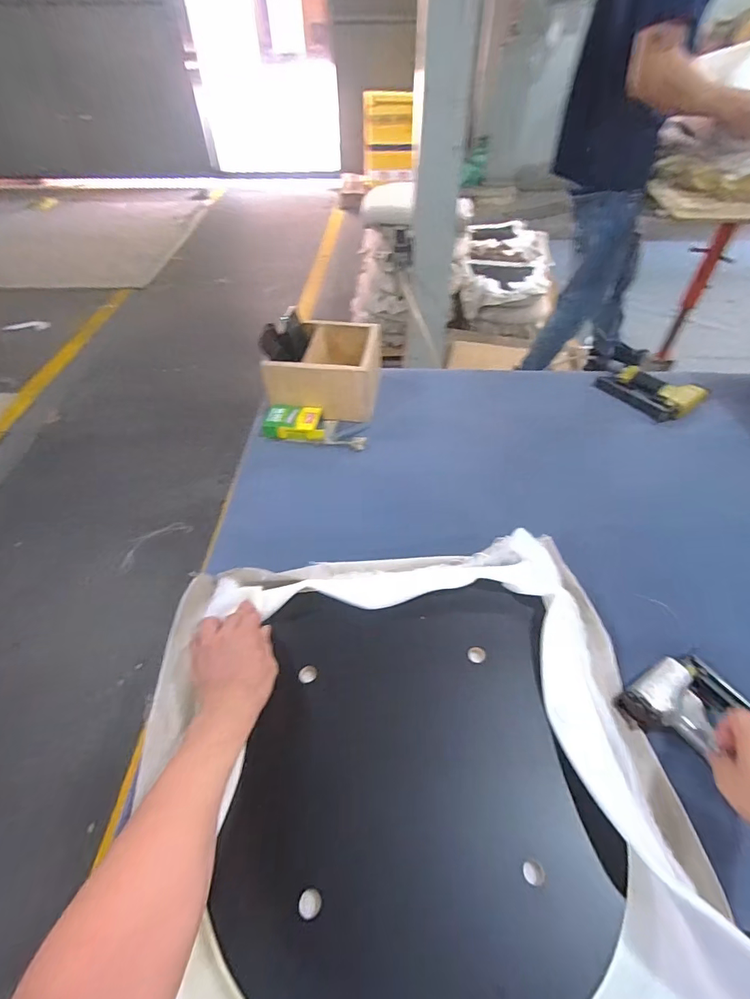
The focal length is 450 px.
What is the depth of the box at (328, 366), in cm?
102.5
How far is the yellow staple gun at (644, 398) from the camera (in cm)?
103.0
